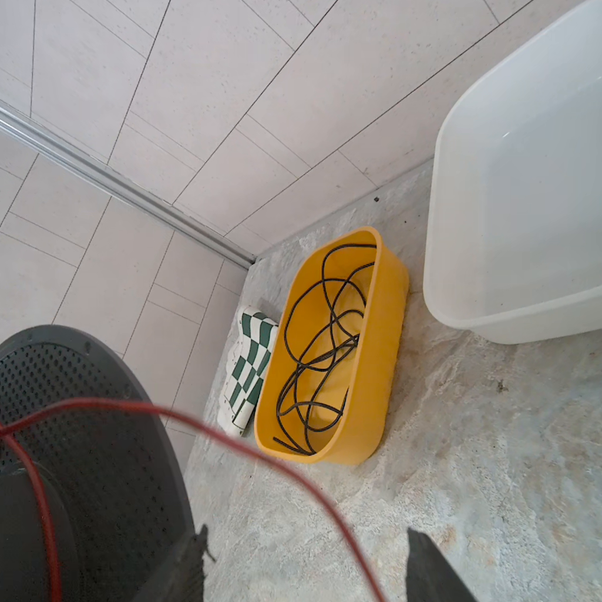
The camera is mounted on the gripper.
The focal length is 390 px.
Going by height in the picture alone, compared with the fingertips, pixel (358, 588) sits lower.
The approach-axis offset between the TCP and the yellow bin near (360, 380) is 24.0 cm.
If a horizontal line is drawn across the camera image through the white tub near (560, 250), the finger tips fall below it.
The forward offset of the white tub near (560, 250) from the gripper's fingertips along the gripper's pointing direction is 24.2 cm.
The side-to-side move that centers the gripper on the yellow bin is 5.6 cm to the right.
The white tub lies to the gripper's right.
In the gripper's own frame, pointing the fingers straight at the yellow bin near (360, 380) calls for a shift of 5.6 cm to the right and 11.2 cm down.
